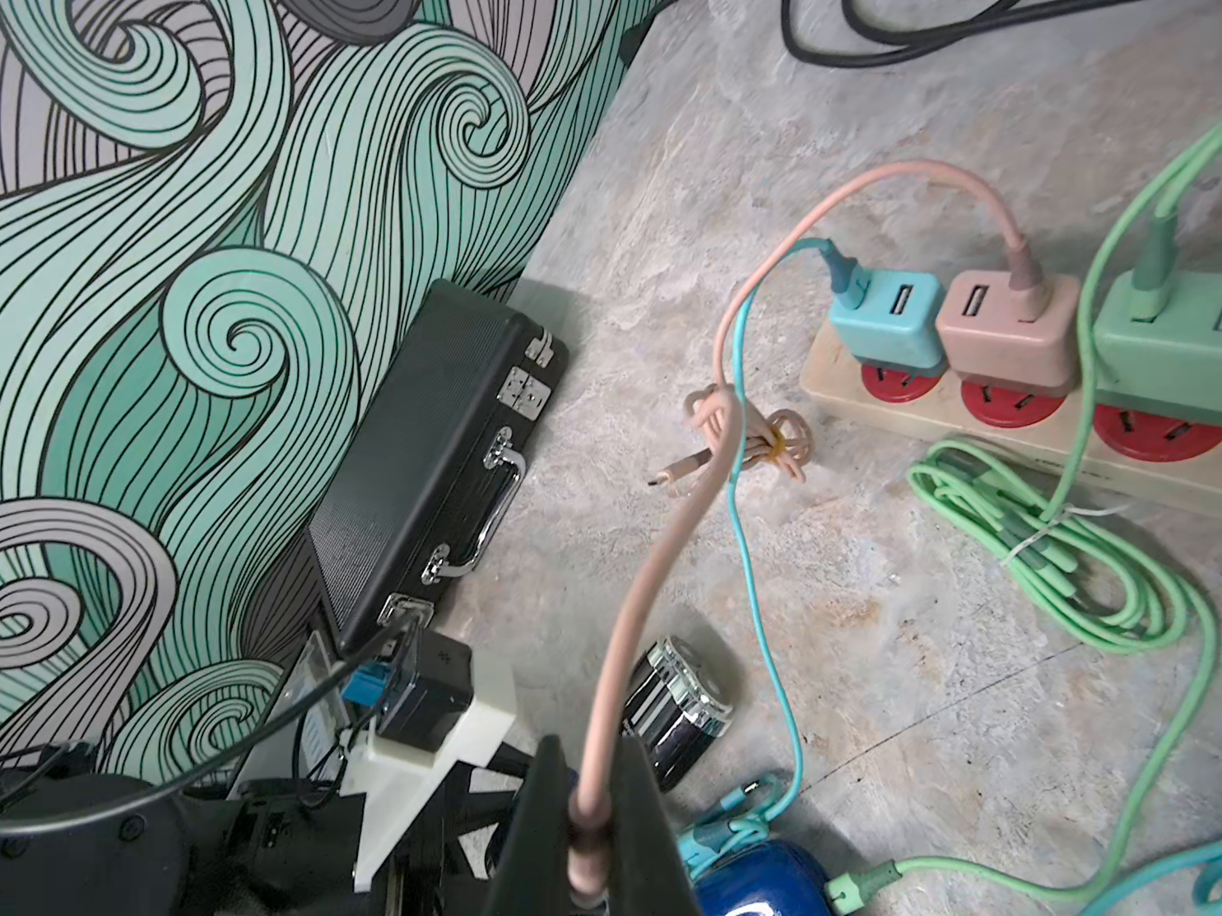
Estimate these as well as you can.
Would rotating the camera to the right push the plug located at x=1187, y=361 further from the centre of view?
No.
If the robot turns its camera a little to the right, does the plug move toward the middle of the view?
Yes.
